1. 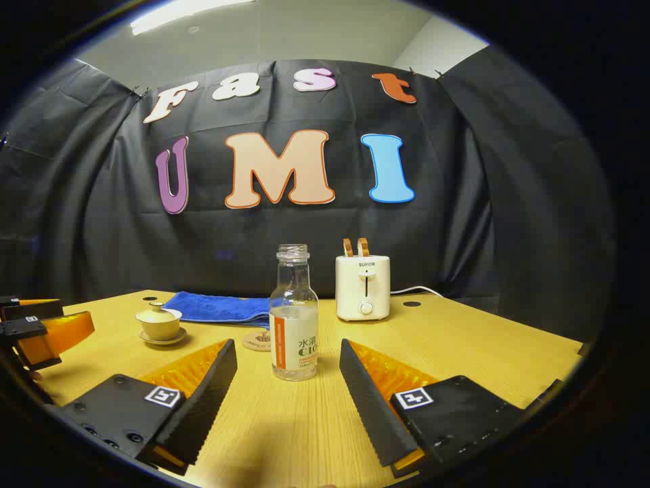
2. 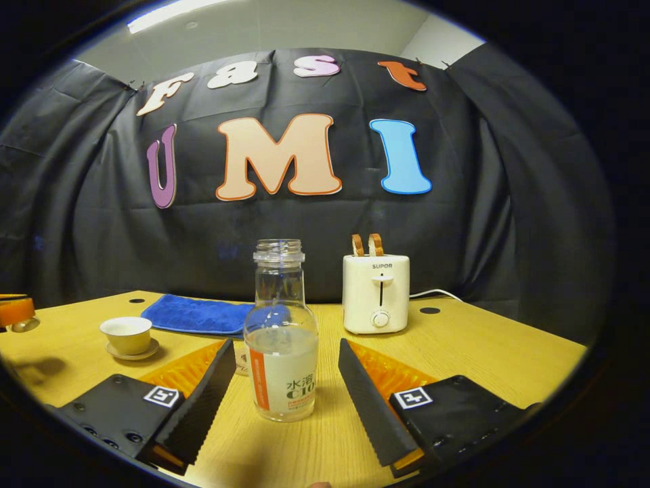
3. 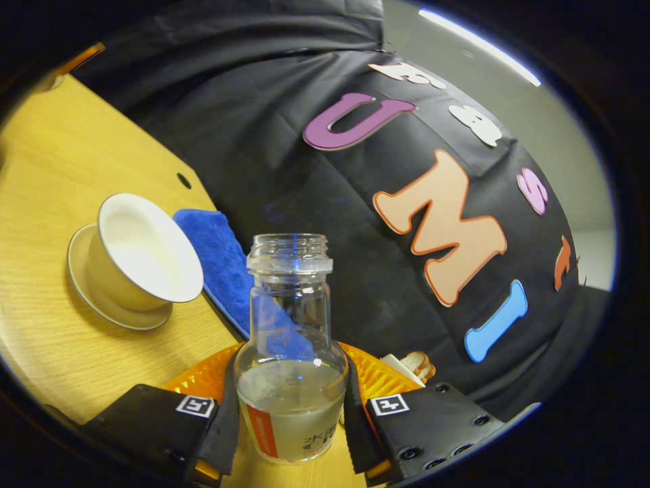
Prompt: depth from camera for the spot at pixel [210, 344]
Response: about 0.155 meters

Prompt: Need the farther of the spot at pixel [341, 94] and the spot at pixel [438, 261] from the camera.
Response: the spot at pixel [341, 94]

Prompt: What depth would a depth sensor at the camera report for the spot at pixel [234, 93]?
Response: about 0.416 meters

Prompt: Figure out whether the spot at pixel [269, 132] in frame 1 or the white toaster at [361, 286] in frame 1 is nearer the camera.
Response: the white toaster at [361, 286] in frame 1

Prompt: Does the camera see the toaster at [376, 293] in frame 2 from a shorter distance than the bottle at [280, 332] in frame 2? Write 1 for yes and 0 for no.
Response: 0

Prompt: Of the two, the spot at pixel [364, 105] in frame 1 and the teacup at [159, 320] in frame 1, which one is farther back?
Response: the spot at pixel [364, 105] in frame 1

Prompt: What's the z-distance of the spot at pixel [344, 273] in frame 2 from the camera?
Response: about 0.409 meters

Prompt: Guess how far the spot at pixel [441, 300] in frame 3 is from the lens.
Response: about 0.423 meters

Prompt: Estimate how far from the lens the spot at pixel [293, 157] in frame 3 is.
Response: about 0.508 meters

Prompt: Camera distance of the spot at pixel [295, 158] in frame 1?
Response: about 0.597 meters

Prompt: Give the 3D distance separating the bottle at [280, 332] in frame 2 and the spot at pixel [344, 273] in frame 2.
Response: about 0.295 meters

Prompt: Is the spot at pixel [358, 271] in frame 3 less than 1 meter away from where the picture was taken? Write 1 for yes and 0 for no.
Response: 1

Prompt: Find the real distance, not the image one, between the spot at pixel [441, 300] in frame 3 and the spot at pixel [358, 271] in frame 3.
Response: about 0.210 meters

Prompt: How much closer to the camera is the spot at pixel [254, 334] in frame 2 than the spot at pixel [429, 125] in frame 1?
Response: 0.486 meters

